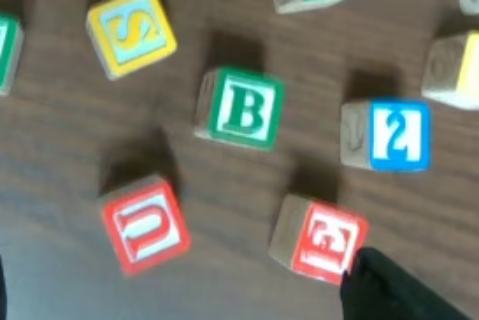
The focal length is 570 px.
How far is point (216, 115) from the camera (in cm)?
24.4
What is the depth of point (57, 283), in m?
0.26
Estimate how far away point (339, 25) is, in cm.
28.8
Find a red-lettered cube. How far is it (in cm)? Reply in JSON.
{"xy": [144, 225], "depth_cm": 23.5}
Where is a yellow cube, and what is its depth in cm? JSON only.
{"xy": [472, 71], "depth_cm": 26.5}
